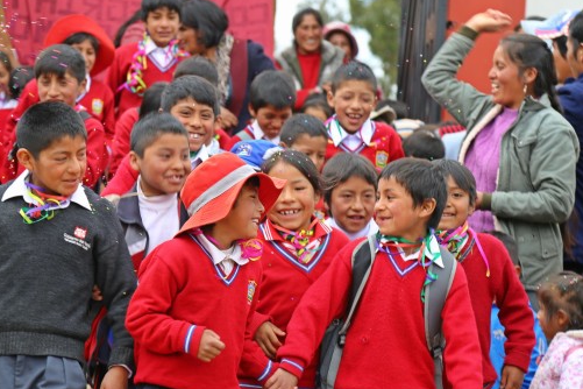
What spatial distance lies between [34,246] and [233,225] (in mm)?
770

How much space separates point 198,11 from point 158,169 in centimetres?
256

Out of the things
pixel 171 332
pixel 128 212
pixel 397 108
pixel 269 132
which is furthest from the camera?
pixel 397 108

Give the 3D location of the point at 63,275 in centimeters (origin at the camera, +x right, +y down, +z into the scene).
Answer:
(-88, 31, 459)

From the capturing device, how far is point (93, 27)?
24.7ft

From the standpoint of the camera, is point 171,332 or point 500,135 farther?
point 500,135

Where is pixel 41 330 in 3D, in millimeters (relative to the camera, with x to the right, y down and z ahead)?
(-955, 517, 4541)

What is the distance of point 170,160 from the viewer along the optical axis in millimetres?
5169

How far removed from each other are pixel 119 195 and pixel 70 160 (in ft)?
2.80

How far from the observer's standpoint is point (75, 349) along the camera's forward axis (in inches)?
182

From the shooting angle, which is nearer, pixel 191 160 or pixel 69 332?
pixel 69 332

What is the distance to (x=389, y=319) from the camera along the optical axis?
4746mm

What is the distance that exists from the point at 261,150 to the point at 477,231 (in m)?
1.17

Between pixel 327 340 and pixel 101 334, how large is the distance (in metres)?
0.94

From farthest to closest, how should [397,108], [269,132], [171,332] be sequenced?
[397,108], [269,132], [171,332]

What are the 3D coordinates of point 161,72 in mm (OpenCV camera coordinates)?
(-818, -763, 7434)

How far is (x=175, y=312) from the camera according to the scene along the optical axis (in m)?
4.55

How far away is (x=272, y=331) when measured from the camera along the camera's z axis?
4919 mm

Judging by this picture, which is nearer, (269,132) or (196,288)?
(196,288)

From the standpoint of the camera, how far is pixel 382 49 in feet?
124

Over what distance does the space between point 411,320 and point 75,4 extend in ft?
19.9

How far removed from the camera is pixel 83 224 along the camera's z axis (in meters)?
4.65

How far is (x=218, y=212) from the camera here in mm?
4588
